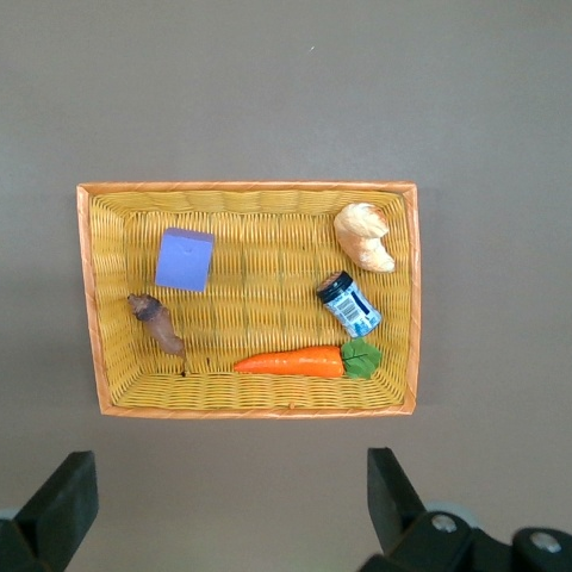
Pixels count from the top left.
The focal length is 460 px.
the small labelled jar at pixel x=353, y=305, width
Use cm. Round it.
4 centimeters
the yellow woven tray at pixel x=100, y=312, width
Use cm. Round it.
28 centimeters
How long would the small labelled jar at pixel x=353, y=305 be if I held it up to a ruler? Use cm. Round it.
8 centimeters
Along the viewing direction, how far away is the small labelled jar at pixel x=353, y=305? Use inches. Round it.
22 inches
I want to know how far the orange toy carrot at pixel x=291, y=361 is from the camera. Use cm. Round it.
60 centimeters
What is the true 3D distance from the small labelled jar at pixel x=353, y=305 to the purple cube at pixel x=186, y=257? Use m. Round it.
0.21 meters
